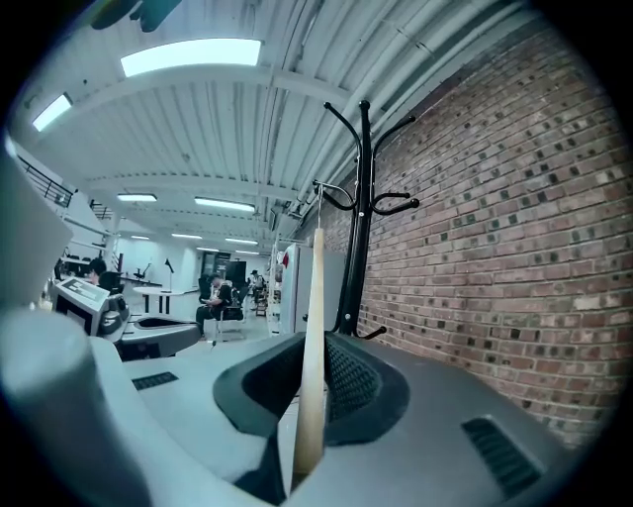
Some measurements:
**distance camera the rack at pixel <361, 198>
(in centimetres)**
Close to 34.8cm.

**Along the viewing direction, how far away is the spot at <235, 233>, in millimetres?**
Looks like 4318mm.

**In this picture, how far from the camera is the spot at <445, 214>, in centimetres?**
Roughly 65.7cm.

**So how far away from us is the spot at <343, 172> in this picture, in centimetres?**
Roughly 175.5cm.

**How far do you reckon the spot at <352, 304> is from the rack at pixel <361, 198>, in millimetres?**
It comes to 255mm.

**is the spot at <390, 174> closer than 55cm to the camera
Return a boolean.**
false

